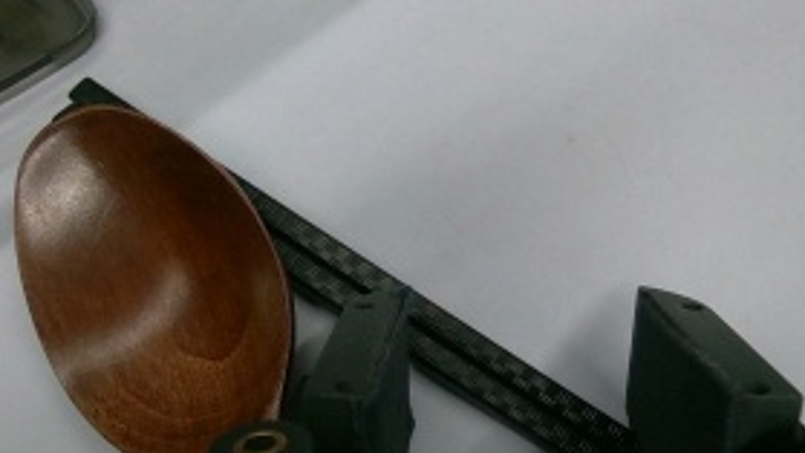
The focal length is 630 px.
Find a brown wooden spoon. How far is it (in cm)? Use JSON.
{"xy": [145, 287], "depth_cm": 10.7}
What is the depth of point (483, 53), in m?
0.14
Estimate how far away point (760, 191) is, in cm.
12.9
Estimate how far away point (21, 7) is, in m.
0.12
